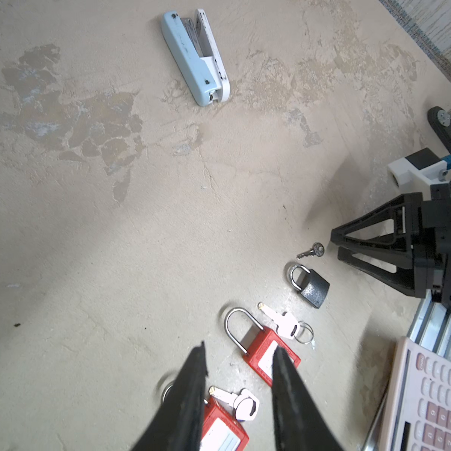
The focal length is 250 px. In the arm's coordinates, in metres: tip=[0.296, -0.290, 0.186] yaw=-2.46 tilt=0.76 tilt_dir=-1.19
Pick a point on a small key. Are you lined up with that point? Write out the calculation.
Small key: pixel (318, 248)
Going straight down, the gripper lands at: (191, 317)
Gap right in the image: about 0.152 m
Gap up in the image: about 0.070 m
Image right, in the arm's axes = (cos(yaw), sin(yaw)) = (cos(-2.46), sin(-2.46)) = (-0.777, -0.630)
Image up, in the arm's axes = (-sin(yaw), cos(yaw)) = (0.630, -0.777)
Move = gap right * image right + gap up * image up = 0.152 * (-0.777, -0.630) + 0.070 * (0.630, -0.777) = (-0.074, -0.150) m
Target = tip + move = (0.296, -0.290) + (-0.074, -0.150) = (0.222, -0.440) m
Length of the move = sqrt((-0.074)^2 + (-0.150)^2) = 0.167 m
Lined up (within 0.02 m)? 0.167 >= 0.02, so no
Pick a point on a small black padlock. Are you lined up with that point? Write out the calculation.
Small black padlock: pixel (315, 288)
Going straight down, the gripper lands at: (191, 317)
Gap right in the image: about 0.138 m
Gap up in the image: about 0.024 m
Image right, in the arm's axes = (cos(yaw), sin(yaw)) = (cos(-2.46), sin(-2.46)) = (-0.777, -0.630)
Image up, in the arm's axes = (-sin(yaw), cos(yaw)) = (0.630, -0.777)
Move = gap right * image right + gap up * image up = 0.138 * (-0.777, -0.630) + 0.024 * (0.630, -0.777) = (-0.092, -0.106) m
Target = tip + move = (0.296, -0.290) + (-0.092, -0.106) = (0.204, -0.396) m
Length of the move = sqrt((-0.092)^2 + (-0.106)^2) = 0.140 m
Lined up (within 0.02 m)? 0.140 >= 0.02, so no
